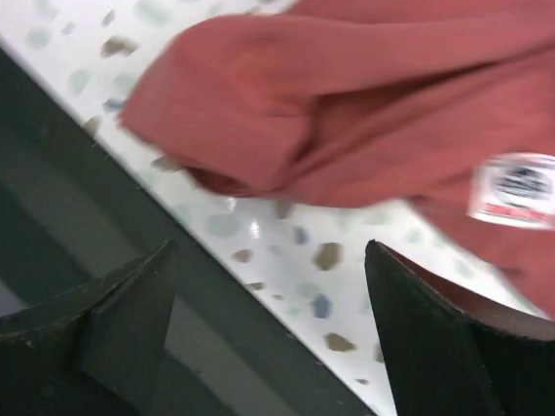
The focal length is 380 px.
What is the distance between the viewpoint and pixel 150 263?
0.116m

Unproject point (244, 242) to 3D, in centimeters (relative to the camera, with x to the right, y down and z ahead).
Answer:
(-2.0, 2.1, 23.4)

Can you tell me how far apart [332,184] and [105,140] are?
14.0cm

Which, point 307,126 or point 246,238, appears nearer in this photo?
point 307,126

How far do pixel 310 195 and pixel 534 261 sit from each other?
13.0cm

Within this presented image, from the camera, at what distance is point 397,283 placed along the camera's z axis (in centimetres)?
11.2

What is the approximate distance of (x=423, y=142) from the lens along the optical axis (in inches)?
7.60

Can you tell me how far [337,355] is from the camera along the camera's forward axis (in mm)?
240

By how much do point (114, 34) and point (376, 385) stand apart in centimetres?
26.7

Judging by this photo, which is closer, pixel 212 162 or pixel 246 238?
pixel 212 162

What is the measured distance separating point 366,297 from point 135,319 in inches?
6.39

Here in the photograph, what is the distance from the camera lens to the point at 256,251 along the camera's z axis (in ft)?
0.770

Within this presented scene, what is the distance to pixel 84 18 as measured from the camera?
22.3 cm

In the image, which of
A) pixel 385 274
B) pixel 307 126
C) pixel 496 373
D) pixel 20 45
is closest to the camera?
pixel 496 373

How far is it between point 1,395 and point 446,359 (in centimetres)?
8.1

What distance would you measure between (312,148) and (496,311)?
136 mm

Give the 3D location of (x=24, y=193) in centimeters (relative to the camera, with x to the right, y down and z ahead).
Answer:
(-15.7, -0.9, 23.5)

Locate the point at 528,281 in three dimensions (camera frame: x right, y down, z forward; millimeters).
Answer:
(144, 42, 219)

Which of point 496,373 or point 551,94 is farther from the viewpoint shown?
point 551,94

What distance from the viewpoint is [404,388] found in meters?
0.106

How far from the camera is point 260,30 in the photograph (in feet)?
0.578

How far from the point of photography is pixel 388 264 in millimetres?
120

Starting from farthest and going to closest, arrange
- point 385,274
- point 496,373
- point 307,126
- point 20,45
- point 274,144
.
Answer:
point 20,45, point 307,126, point 274,144, point 385,274, point 496,373
